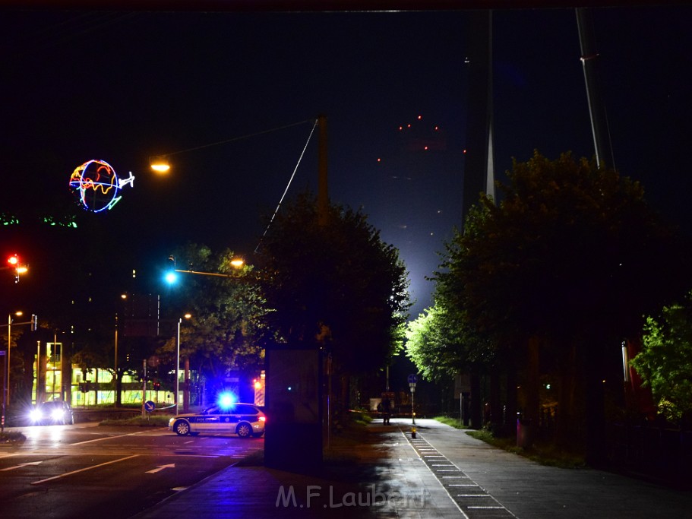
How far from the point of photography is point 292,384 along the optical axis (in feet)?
72.1

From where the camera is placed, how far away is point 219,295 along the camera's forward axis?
7638 centimetres

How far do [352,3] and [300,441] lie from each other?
1770cm

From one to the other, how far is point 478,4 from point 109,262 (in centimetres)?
6340

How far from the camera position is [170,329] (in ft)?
209

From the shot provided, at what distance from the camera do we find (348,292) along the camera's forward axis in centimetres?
2936

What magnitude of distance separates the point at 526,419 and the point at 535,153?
33.6ft

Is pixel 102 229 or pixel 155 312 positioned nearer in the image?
pixel 155 312

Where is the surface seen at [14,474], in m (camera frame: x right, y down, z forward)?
(-8.08, 5.25, 21.69)

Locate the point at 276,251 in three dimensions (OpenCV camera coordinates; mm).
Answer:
(-2246, -268, 28515)

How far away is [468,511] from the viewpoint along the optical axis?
46.7 feet

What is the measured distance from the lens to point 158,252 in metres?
79.6

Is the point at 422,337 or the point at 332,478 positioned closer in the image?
the point at 332,478

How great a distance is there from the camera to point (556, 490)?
1800 centimetres

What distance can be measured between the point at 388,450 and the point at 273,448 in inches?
371

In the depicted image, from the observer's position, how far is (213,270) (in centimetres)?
7933

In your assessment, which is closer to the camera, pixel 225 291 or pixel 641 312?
pixel 641 312

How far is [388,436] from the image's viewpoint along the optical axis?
42550mm

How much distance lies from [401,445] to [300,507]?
65.4 ft

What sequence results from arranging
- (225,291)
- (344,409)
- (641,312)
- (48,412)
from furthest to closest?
(225,291) > (48,412) > (344,409) > (641,312)

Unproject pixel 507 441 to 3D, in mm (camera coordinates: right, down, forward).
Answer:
(6548, 7383, 36021)

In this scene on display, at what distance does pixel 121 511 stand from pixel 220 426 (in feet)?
89.4

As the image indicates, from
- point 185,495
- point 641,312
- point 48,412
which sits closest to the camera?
point 185,495
